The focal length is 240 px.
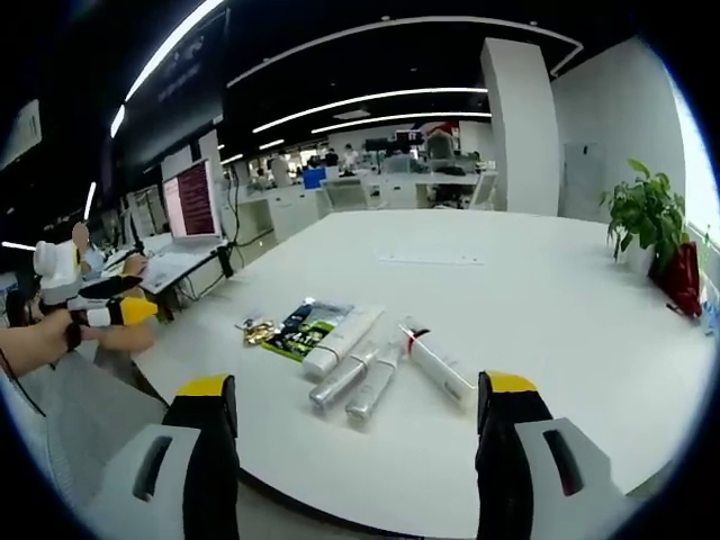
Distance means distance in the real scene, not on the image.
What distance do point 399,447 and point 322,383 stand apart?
0.414 feet

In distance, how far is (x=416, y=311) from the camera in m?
0.43

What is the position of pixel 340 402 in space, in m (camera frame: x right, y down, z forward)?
(-0.020, 0.170, 0.277)

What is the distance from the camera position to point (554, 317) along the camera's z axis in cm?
32.4

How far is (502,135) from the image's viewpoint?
201.7cm

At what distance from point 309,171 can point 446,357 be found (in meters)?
3.01

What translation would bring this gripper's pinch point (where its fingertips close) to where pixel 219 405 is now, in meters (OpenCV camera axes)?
(-0.063, -0.004, -0.058)

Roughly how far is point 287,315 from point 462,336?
13.38 inches

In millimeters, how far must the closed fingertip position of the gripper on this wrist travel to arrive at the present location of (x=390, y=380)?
198

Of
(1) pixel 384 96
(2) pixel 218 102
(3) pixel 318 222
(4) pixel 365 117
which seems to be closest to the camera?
(2) pixel 218 102

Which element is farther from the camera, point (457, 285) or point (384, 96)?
point (384, 96)

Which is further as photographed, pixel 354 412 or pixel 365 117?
pixel 365 117

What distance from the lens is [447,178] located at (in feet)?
7.95

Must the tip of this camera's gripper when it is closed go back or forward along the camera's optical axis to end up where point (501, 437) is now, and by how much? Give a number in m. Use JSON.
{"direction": "back", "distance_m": 0.074}

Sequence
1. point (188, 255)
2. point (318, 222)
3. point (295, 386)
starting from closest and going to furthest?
point (295, 386), point (188, 255), point (318, 222)

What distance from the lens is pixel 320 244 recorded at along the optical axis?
33.44 inches

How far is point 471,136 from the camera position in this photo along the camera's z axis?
4.80m

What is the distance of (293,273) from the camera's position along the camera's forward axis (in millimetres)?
657

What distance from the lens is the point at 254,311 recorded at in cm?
50.5

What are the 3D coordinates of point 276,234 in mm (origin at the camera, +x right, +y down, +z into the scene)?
(-1135, -529, 3261)

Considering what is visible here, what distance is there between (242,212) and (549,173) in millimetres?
4470

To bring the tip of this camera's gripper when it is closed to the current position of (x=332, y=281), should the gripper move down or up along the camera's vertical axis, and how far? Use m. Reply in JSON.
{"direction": "up", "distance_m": 0.030}

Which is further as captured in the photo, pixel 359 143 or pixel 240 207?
pixel 359 143

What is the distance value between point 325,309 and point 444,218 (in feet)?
2.35

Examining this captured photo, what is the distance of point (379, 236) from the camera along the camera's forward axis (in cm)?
83.5

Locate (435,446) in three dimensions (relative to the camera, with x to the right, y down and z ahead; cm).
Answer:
(8.8, 19.2, 19.9)

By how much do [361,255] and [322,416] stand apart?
50.4 cm
